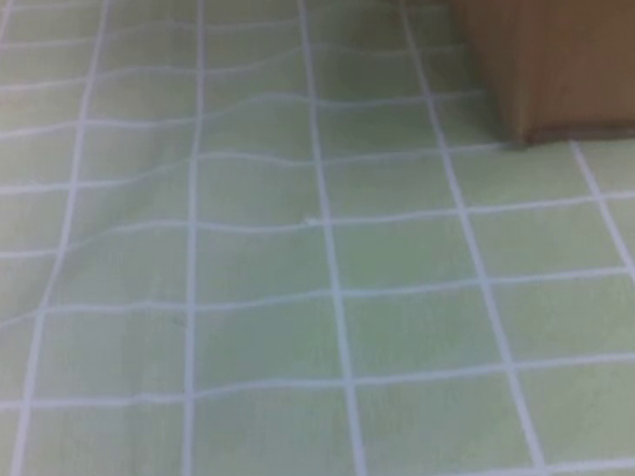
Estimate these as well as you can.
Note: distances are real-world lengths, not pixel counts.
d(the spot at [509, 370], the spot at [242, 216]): 119 millimeters
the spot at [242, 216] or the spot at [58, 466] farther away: the spot at [242, 216]
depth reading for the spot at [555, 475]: 278 millimeters
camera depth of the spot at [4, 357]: 329 millimeters
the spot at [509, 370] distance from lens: 310 millimeters
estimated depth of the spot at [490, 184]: 387 millimeters
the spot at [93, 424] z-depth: 303 millimeters
